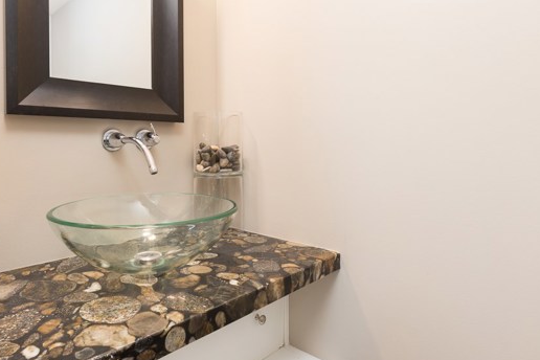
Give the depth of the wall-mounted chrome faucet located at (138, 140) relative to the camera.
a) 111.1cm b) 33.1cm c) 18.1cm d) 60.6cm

a)

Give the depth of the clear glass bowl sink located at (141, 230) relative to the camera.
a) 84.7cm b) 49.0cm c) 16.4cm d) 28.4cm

a)

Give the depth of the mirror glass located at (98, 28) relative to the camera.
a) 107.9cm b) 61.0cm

a)

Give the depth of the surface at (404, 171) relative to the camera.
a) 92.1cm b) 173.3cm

a)

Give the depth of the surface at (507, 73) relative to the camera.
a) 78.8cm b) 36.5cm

a)

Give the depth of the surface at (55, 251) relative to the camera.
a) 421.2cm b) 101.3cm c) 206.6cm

b)

